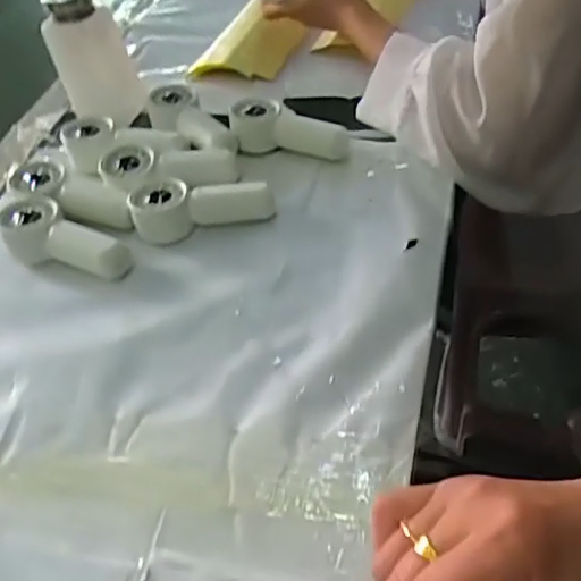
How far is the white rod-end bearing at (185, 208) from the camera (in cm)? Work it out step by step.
Edges: (131, 220), (267, 185)
Actual span ≈ 11.3 cm
Span in pixels = √((267 − 131)² + (220 − 185)²) = 140 px
Focal length ≈ 650 px
Depth = focal length × actual span / span in pixels = 650 × 11.3 / 140 = 52.5 cm
